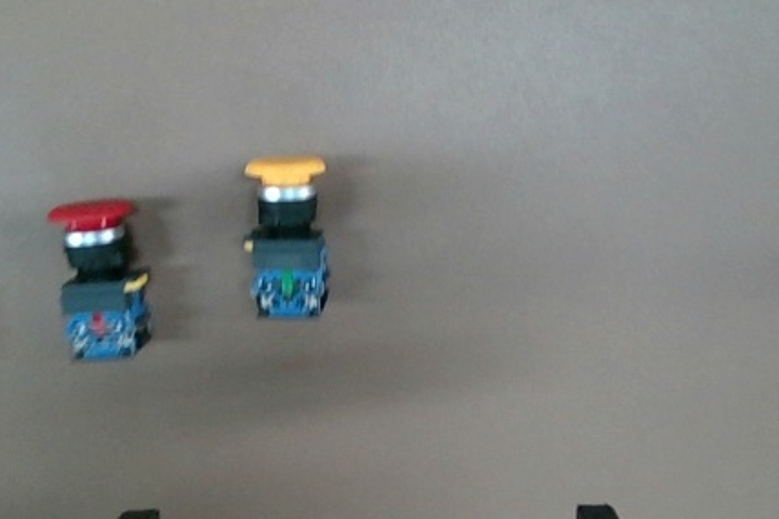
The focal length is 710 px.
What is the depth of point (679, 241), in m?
0.372
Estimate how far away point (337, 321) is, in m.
0.381
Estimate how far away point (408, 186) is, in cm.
36.6
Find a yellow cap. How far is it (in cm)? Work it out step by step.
Location: (275, 170)
Endpoints: (244, 172), (323, 172)
Size in pixels = 323 − 244 = 79 px
True size ≈ 3.7 cm
Depth = focal length × true size / size in pixels = 710 × 3.7 / 79 = 33.3 cm
